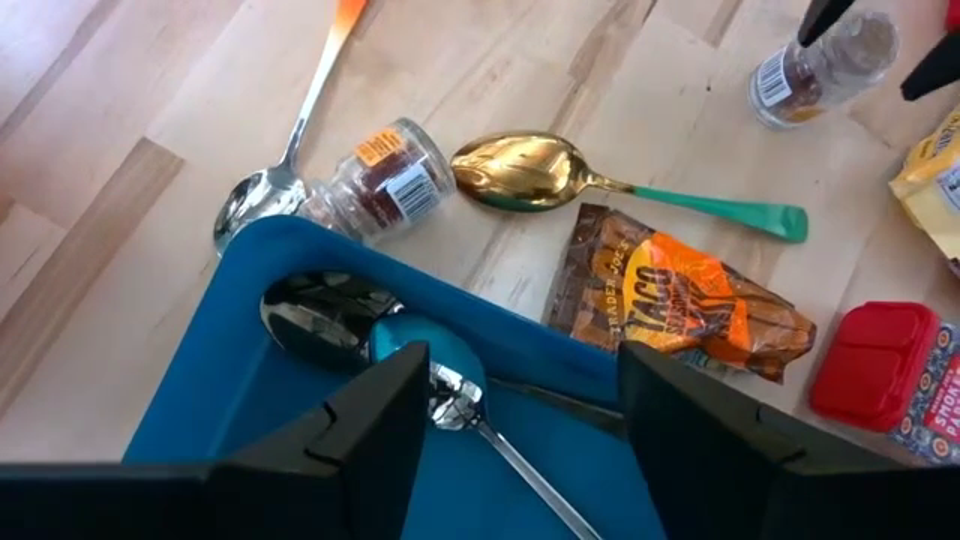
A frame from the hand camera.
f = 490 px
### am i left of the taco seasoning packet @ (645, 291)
yes

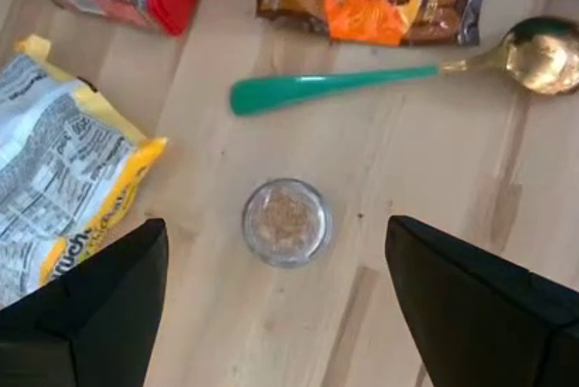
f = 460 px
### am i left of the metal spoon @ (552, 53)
yes

